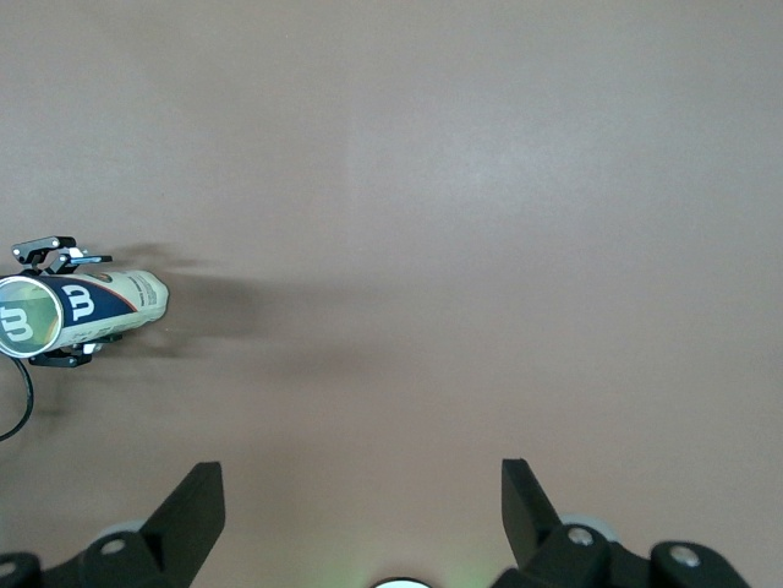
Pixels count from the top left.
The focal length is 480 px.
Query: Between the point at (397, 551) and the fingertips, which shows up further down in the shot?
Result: the point at (397, 551)
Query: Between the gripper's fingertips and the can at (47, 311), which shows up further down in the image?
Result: the gripper's fingertips
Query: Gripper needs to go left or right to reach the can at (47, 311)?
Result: left
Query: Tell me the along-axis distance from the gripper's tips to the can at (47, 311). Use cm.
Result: 28.7
